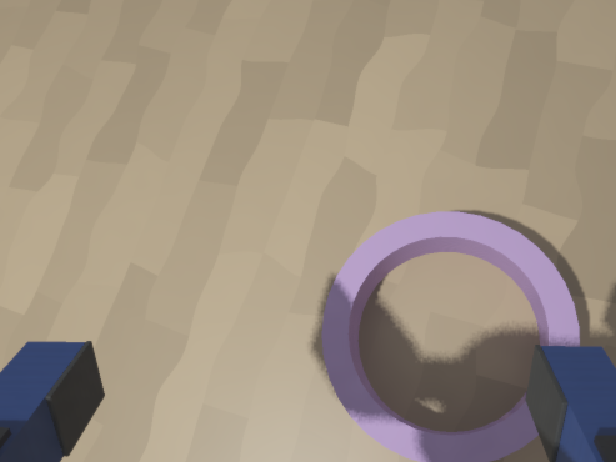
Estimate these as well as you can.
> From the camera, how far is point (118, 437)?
Approximately 25.9 centimetres
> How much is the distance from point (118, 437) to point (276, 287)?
Approximately 9.8 centimetres
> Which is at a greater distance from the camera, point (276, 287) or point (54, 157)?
Point (54, 157)
